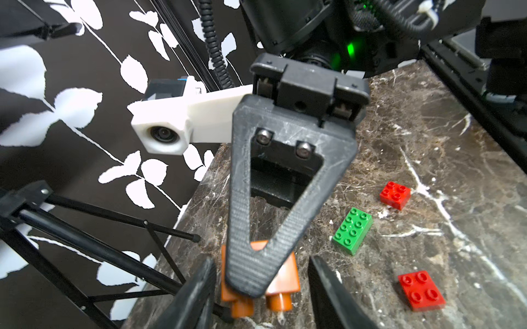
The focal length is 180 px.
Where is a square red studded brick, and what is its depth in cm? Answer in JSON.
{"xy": [421, 291], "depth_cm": 21.3}
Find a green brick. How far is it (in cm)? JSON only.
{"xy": [350, 234], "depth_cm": 29.0}
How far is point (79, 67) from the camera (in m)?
0.432
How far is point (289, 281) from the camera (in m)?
0.078
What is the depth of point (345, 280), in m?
0.271
